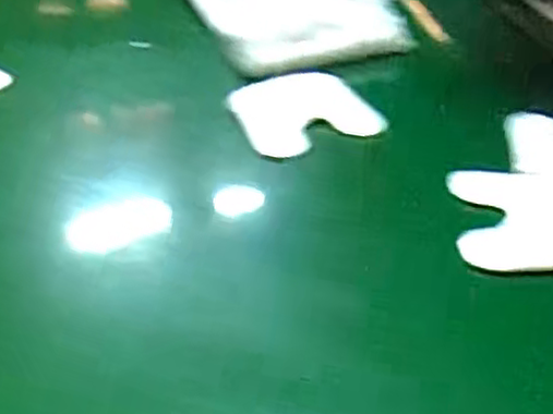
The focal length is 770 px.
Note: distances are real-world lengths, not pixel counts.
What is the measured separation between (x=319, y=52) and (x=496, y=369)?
0.363 metres

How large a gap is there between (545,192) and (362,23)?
0.966 ft

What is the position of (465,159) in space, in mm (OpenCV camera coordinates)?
(216, -54, 875)

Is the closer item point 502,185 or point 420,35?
point 502,185

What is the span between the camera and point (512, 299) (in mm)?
718

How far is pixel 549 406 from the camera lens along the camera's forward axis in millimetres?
696

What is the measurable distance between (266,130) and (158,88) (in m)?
0.208

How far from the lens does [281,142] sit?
0.695 metres

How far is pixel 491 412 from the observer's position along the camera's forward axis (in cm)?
73.6

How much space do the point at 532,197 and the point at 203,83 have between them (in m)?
0.405

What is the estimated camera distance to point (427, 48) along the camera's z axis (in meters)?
0.850

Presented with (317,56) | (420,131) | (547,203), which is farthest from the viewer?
(420,131)

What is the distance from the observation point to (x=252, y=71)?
2.552 ft

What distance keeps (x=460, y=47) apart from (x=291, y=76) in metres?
0.213

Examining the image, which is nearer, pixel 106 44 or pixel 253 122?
pixel 253 122

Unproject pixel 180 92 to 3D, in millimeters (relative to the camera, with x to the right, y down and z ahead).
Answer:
(-107, -129, 867)

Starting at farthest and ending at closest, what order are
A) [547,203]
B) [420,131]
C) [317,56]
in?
1. [420,131]
2. [317,56]
3. [547,203]

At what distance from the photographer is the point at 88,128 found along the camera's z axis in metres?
0.842

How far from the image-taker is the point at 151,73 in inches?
33.79

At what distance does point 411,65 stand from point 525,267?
34.9cm

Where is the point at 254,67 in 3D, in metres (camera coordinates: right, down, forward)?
(-0.022, -0.141, 0.777)

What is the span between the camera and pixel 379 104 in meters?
0.873
